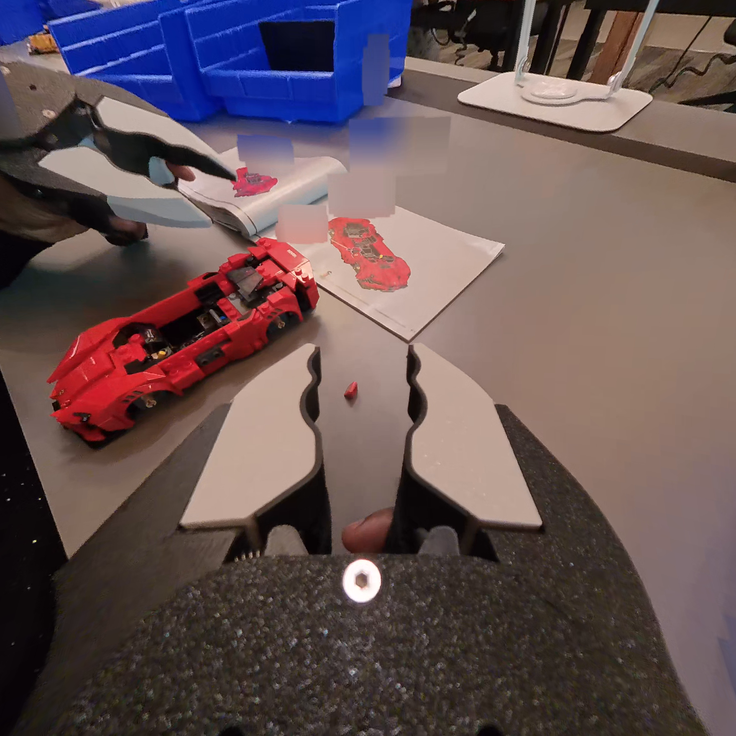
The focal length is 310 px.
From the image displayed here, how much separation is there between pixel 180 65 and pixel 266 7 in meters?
0.20

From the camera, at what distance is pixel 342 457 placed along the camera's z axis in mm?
163

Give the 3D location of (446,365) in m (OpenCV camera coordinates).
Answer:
(0.029, -0.001, 0.113)

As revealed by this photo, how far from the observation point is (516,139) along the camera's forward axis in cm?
37.2

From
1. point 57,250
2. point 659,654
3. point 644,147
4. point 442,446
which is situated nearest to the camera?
point 659,654

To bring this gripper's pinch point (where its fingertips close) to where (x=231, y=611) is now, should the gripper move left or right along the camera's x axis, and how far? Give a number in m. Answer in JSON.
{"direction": "left", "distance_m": 0.019}

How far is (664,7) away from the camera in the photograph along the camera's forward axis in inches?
40.22

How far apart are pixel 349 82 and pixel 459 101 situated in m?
0.17

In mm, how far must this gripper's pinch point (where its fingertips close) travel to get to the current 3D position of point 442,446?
74

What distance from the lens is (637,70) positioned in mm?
2516

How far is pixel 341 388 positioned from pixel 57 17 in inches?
68.00

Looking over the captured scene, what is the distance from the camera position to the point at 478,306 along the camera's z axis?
0.722 ft

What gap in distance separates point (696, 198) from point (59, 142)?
50.2 cm

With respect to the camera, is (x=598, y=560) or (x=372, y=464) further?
(x=372, y=464)

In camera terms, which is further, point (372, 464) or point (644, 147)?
point (644, 147)

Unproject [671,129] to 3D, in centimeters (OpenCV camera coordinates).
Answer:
(36.0, -28.3, 36.7)

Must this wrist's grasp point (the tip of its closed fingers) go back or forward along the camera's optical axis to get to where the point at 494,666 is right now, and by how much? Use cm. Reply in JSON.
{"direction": "back", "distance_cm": 10.3}

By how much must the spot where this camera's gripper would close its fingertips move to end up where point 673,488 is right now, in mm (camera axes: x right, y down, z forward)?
(147, 66, 2)

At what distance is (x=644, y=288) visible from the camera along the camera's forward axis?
0.727 ft

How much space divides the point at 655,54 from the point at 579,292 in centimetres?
440.5

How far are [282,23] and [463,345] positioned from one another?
577 millimetres

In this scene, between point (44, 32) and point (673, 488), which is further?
point (44, 32)

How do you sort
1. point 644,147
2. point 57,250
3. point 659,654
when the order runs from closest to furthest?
1. point 659,654
2. point 57,250
3. point 644,147

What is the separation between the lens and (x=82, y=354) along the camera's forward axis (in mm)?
181

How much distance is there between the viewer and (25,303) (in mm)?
248

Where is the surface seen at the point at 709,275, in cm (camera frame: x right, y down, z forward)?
(24.9, -6.7, 22.6)

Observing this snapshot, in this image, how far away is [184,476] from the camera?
71mm
